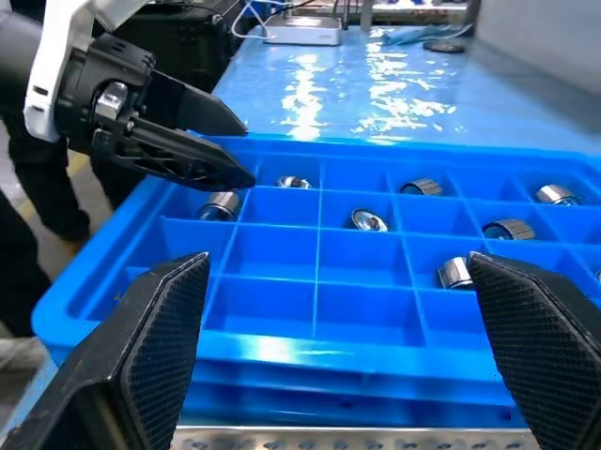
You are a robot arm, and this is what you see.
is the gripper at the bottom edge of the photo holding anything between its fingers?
no, there's nothing gripped between its fingers.
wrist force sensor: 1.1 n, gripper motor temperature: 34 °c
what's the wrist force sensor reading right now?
1.1 n
How far is the blue tray @ (x=282, y=281) from where the picture was taken?
19.3 centimeters.
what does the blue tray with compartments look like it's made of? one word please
plastic
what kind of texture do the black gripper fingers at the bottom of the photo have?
fine ridged, grid-like texture
